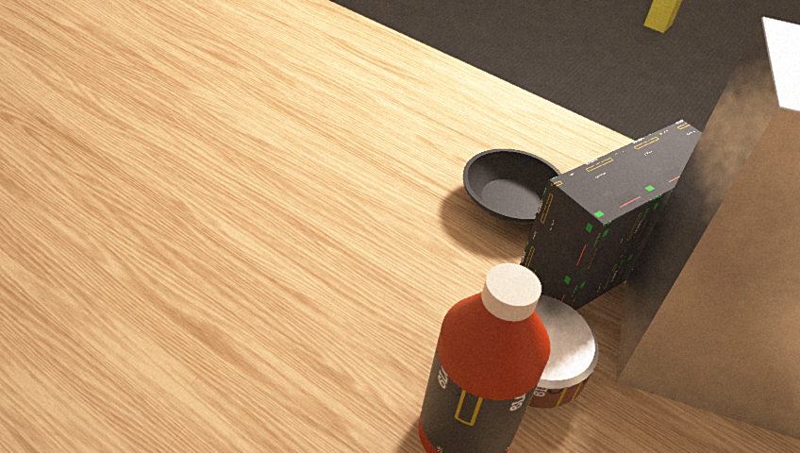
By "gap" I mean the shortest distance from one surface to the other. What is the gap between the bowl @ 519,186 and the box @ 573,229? 2 centimeters
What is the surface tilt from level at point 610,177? 0°
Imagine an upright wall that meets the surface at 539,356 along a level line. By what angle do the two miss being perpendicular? 58°
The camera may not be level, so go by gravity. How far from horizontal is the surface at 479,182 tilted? 38°
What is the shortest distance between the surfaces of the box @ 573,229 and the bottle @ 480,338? 11 centimeters
